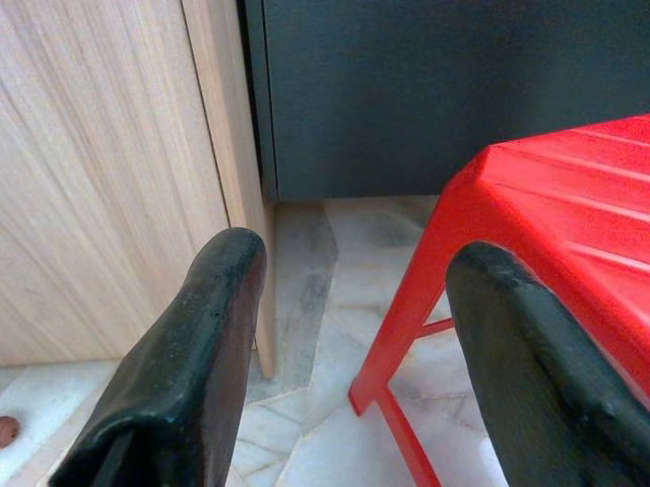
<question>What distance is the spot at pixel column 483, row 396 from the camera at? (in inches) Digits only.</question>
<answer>3.3</answer>
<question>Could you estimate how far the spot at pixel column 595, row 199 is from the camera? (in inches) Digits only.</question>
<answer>9.6</answer>
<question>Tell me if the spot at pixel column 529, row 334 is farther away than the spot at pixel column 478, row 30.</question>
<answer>no</answer>
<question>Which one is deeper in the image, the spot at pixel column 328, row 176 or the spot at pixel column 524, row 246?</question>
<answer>spot at pixel column 328, row 176</answer>
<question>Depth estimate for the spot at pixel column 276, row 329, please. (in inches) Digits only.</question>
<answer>27.0</answer>
